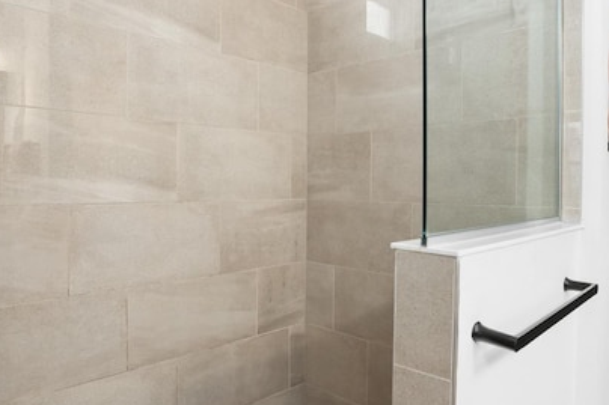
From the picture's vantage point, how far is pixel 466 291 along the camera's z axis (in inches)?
33.2

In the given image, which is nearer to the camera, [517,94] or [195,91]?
[517,94]

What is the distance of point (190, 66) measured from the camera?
5.58ft

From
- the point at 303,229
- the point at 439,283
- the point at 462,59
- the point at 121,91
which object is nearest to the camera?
the point at 439,283

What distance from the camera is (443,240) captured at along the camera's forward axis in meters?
0.94

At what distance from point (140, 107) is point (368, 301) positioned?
118 centimetres

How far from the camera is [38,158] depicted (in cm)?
134

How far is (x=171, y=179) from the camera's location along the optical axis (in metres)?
1.66

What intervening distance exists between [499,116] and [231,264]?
115cm

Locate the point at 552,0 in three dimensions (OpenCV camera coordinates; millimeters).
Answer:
(726, -593, 1364)

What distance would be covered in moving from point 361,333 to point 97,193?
1.20 metres

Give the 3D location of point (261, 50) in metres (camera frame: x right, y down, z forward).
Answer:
(-0.18, -0.64, 1.95)

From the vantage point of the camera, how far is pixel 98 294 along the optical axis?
1.49 metres

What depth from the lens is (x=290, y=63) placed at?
2.08 meters

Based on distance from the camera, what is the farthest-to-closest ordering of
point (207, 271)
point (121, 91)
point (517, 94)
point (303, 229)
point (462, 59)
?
point (303, 229), point (207, 271), point (121, 91), point (517, 94), point (462, 59)

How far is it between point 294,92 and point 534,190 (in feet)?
3.77

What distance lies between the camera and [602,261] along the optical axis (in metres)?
1.46

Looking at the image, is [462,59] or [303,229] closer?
[462,59]

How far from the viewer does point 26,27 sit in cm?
131

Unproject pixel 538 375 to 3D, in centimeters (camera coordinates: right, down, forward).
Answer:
(55, 41, 113)

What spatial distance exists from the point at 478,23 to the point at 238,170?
109cm

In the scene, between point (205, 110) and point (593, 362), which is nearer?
point (593, 362)

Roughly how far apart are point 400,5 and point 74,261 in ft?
5.01
